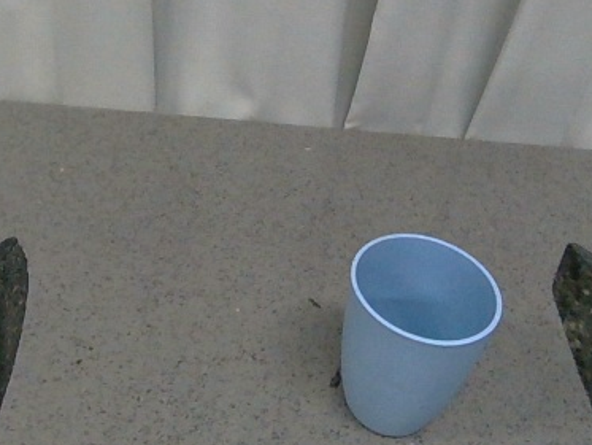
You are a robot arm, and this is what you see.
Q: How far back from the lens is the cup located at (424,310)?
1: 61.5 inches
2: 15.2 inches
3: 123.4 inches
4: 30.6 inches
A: 2: 15.2 inches
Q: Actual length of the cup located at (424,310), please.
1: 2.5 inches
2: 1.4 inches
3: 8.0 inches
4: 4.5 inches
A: 4: 4.5 inches
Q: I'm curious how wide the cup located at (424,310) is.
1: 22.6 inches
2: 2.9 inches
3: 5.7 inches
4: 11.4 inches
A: 2: 2.9 inches
